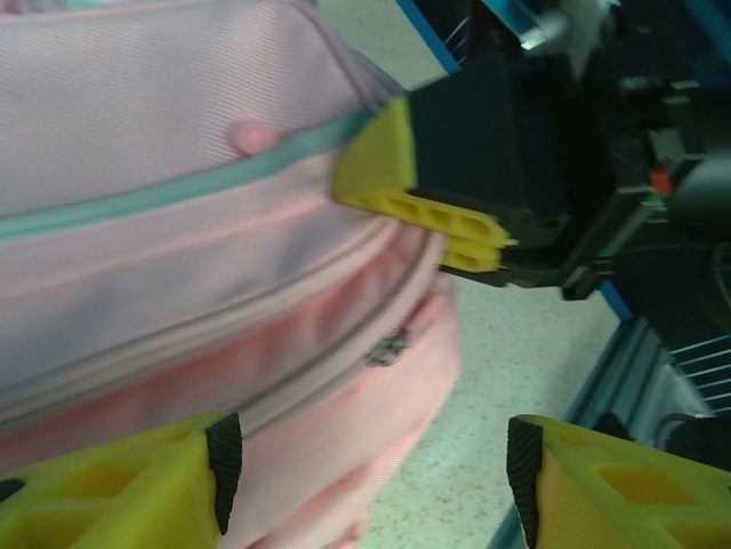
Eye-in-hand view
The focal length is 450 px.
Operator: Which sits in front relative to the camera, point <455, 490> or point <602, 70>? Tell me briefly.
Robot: Should be point <602, 70>.
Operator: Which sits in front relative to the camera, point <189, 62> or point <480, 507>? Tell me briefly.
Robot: Should be point <189, 62>.
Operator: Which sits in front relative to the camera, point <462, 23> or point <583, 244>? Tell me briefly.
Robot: Should be point <583, 244>.
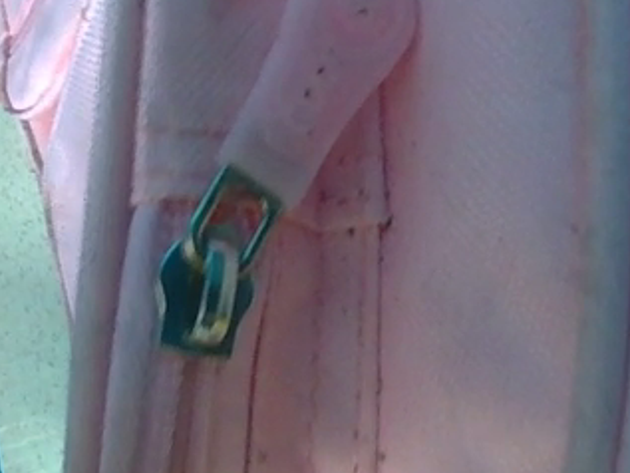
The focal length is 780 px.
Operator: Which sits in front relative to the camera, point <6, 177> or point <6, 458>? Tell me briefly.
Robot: Should be point <6, 177>.
